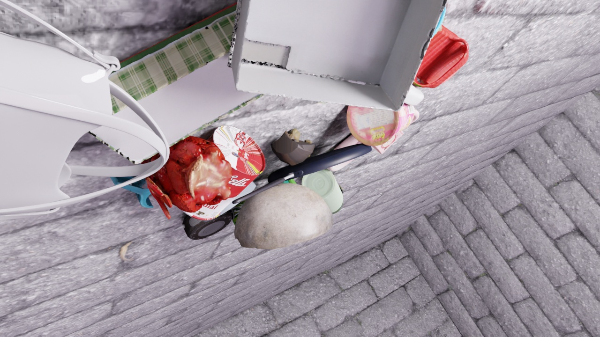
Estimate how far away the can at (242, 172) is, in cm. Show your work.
Opposite edges: (237, 128), (205, 220)
Real size ≈ 14.0 cm
Apparent size = √((237 − 205)² + (220 − 128)²) = 97 px
Focal length ≈ 430 px
Depth = focal length × real size ÷ apparent size = 430 × 14.0 ÷ 97 = 62.1 cm
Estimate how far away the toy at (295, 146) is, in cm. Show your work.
Opposite edges: (282, 161), (309, 139)
Real size ≈ 5.8 cm
Apparent size = √((309 − 282)² + (161 − 139)²) = 35 px
Depth = focal length × real size ÷ apparent size = 430 × 5.8 ÷ 35 = 71.3 cm
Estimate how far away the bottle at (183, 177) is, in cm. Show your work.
Opposite edges: (152, 195), (225, 157)
Real size ≈ 9.9 cm
Apparent size = √((225 − 152)² + (195 − 157)²) = 82 px
Depth = focal length × real size ÷ apparent size = 430 × 9.9 ÷ 82 = 51.9 cm
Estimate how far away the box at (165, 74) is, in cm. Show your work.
Opposite edges: (91, 132), (234, 6)
Real size ≈ 20.0 cm
Apparent size = √((234 − 91)² + (132 − 6)²) = 191 px
Depth = focal length × real size ÷ apparent size = 430 × 20.0 ÷ 191 = 45.0 cm
